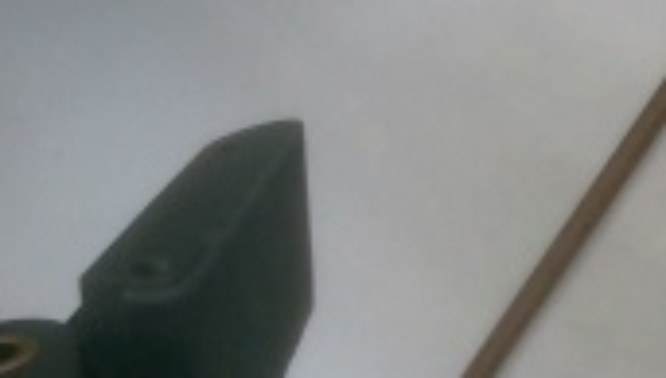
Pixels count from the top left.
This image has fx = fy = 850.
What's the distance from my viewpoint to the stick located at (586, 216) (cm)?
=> about 20.2 cm
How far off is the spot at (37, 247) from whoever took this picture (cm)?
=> about 24.9 cm
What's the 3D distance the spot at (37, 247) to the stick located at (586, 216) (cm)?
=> about 14.8 cm
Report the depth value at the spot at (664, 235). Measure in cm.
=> about 19.6 cm
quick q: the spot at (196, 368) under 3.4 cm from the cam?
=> no
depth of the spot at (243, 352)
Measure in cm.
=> about 8.3 cm
